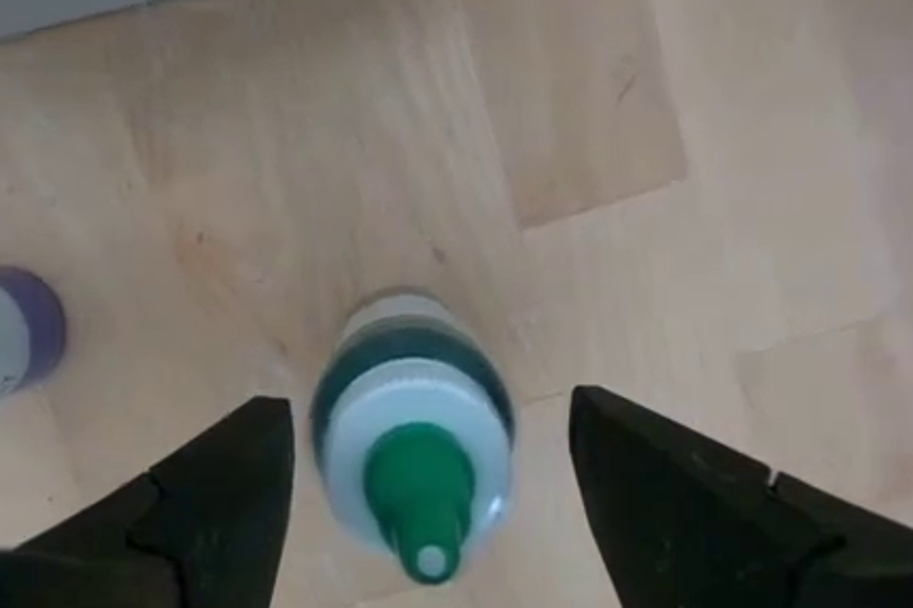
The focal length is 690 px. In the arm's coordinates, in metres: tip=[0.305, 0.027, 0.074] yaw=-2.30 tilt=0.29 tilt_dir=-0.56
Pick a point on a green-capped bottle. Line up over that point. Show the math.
Green-capped bottle: pixel (415, 436)
Spot straight below the gripper: (435, 410)
Error right in the picture ~ -0.003 m
Error up in the picture ~ 0.002 m
Picture right, in the arm's axes = (cos(yaw), sin(yaw)) = (cos(-2.30), sin(-2.30)) = (-0.666, -0.746)
Picture up, in the arm's axes = (-sin(yaw), cos(yaw)) = (0.746, -0.666)
Move = error right * picture right + error up * picture up = -0.003 * (-0.666, -0.746) + 0.002 * (0.746, -0.666) = (0.003, 0.001) m
New position = tip + move = (0.305, 0.027) + (0.003, 0.001) = (0.308, 0.028) m
Distance to move = sqrt(0.003**2 + 0.001**2) = 0.003 m
Lined up already (within 0.02 m)? 0.003 < 0.02, so yes
